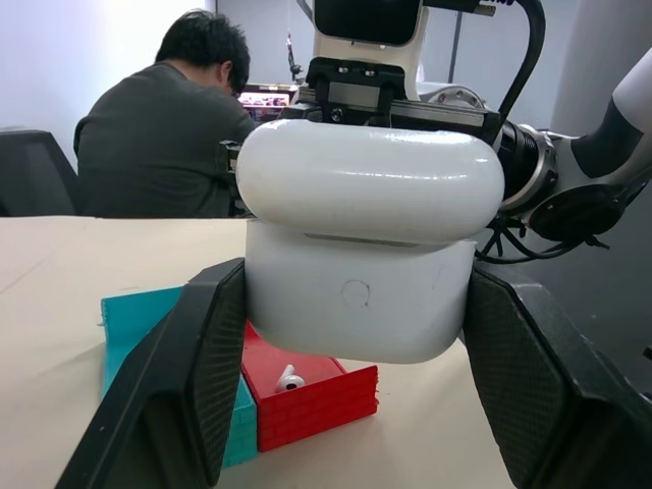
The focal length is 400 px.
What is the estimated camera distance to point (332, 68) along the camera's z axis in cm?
15.8

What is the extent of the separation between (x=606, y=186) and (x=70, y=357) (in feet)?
1.420

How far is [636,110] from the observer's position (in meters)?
0.264

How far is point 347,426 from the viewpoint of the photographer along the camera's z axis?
0.280m

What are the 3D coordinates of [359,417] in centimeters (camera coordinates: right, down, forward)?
(2.2, 12.1, 28.5)

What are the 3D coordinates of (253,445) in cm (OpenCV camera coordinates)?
(-4.5, 12.2, 24.4)

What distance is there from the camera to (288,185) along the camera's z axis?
0.247 ft

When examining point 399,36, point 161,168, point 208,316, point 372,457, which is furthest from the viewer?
point 161,168

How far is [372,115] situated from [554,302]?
0.365 ft

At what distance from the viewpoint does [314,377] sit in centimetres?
30.6

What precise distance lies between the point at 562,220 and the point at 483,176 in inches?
10.75

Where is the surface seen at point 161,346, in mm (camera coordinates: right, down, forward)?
(-27, 16, 65)

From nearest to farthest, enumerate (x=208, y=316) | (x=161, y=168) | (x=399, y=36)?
(x=208, y=316) → (x=399, y=36) → (x=161, y=168)

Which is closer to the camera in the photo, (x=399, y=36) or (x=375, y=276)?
(x=375, y=276)

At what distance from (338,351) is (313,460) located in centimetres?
19.5

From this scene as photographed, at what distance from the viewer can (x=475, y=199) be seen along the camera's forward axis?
74 millimetres

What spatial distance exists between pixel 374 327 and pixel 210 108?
35.40 inches

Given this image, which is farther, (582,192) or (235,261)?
(582,192)

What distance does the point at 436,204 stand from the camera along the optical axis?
73mm

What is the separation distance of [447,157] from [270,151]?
34 mm

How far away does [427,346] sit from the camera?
8.7cm

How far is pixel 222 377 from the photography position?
7.5 cm

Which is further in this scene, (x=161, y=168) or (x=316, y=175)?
(x=161, y=168)
